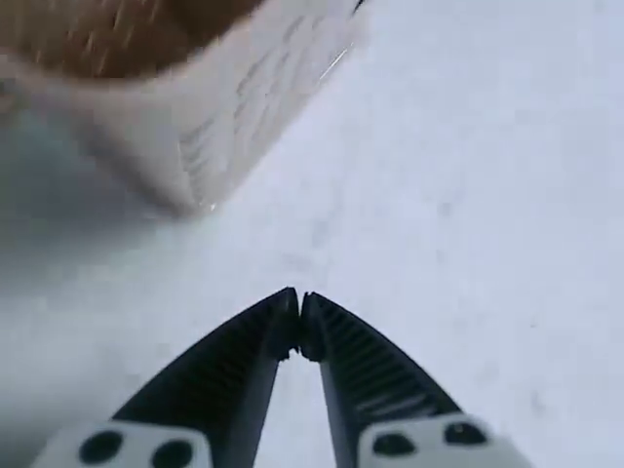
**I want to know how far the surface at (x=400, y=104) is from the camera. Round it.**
about 24 centimeters

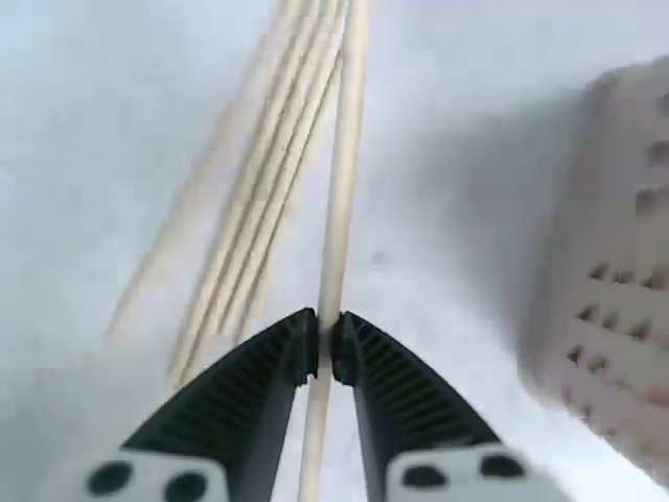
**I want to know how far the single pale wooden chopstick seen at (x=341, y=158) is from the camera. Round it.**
about 13 centimeters

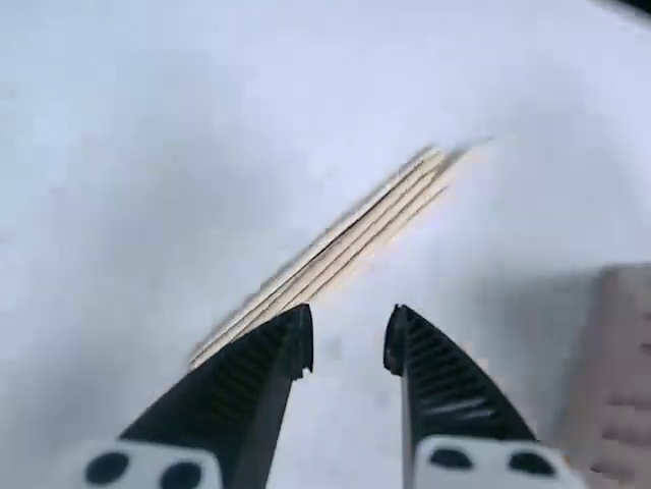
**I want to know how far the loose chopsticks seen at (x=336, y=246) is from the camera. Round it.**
about 27 centimeters

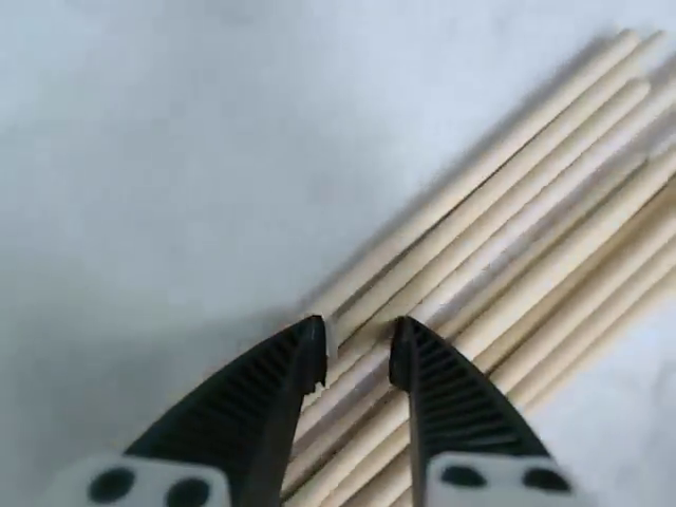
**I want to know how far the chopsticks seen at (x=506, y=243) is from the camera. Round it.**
about 14 centimeters

